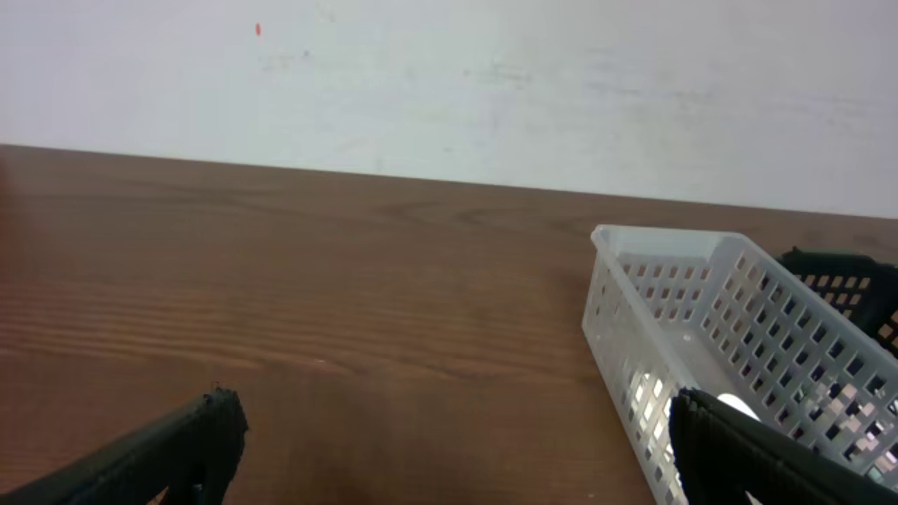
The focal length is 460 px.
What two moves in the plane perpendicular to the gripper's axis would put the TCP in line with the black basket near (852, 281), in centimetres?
The sideways and vertical offset from the gripper's axis to the black basket near (852, 281) is 32.4 cm to the right and 10.9 cm down.
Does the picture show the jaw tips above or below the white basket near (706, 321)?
The jaw tips appear below the white basket near (706, 321) in the picture.
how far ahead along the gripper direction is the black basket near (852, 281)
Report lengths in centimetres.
About 24.9 cm, forward only.
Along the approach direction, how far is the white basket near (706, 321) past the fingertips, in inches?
Estimated 9.8 in.
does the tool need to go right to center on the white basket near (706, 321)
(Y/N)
Y.
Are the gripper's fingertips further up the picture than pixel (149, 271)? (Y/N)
N.
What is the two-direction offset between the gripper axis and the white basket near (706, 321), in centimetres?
It's 21.5 cm to the right and 15.0 cm down.
